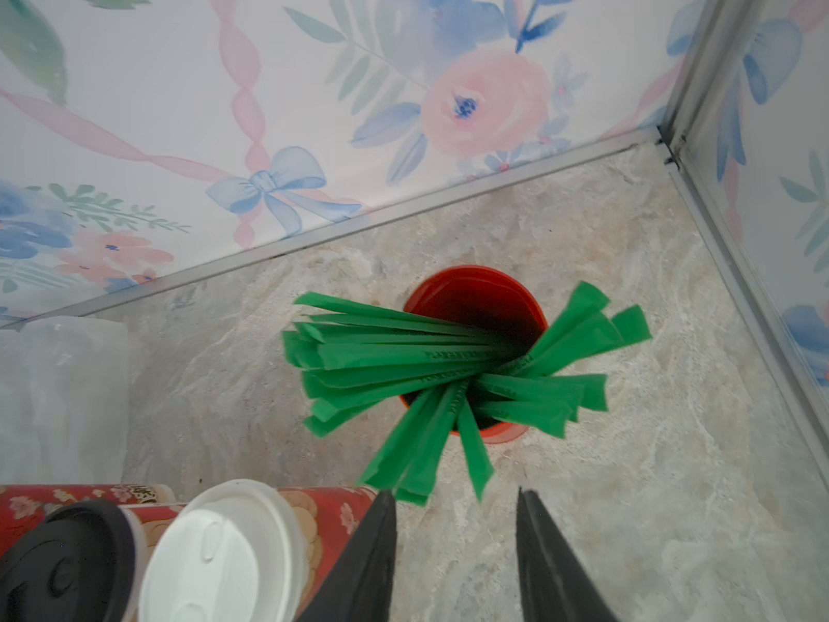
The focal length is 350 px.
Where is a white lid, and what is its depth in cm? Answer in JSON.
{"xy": [227, 571], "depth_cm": 17.7}
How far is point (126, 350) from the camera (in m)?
0.453
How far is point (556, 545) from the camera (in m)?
0.071
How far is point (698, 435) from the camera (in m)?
0.312
